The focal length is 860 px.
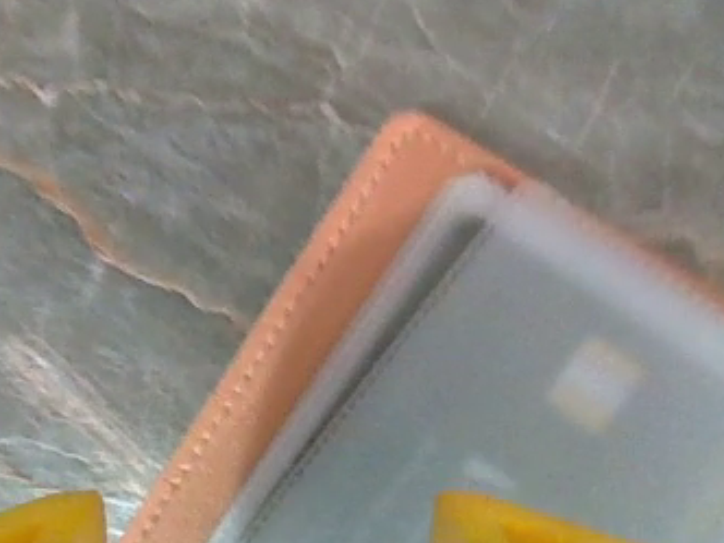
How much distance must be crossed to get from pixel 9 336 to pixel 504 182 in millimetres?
87

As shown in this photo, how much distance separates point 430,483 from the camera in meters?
0.132

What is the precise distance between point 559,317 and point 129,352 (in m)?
0.068

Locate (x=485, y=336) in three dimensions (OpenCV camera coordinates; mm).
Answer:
(18, 10, 132)

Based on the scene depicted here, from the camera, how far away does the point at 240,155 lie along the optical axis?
0.138m

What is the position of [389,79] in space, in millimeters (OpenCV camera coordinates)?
(4, -31, 136)

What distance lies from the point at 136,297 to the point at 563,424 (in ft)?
0.229

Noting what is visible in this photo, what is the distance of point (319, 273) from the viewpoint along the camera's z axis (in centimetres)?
13.6

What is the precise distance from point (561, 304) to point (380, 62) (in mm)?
47

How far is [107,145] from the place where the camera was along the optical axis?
0.462ft

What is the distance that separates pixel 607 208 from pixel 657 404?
0.029 meters

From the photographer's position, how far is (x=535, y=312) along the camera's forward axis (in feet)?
0.429

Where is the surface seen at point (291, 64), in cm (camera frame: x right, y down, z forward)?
(-1.2, -3.4, 13.8)

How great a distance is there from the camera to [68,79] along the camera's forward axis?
14.2 cm

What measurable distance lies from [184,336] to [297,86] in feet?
0.148

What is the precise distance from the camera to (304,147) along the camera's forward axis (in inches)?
5.40

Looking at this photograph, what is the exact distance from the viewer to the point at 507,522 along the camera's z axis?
0.086 meters

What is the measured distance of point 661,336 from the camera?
0.129 meters
